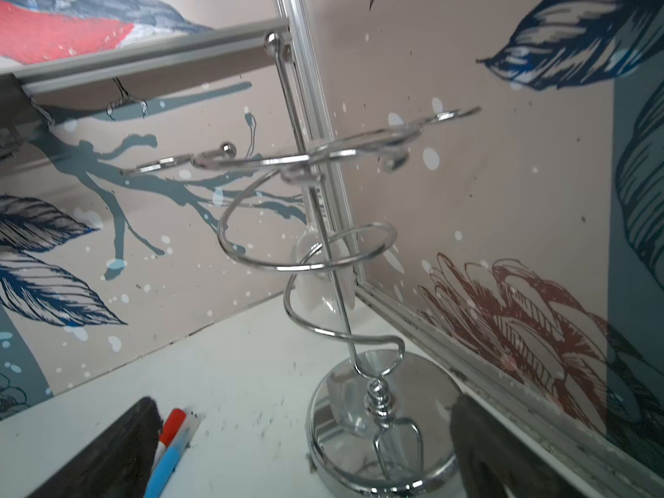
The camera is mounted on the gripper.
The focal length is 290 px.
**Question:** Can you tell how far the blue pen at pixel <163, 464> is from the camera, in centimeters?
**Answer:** About 27.5 cm.

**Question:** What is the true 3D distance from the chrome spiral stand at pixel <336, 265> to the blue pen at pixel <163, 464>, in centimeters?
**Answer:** Best guess: 27.1 cm.

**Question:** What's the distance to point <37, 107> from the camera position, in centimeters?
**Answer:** The camera is 38.4 cm from point <37, 107>.

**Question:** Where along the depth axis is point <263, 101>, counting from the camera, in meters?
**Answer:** Point <263, 101> sits about 0.513 m away.

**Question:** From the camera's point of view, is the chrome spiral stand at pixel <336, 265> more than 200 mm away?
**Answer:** No.

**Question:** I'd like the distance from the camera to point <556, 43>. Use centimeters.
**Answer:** It's about 19.6 cm away.

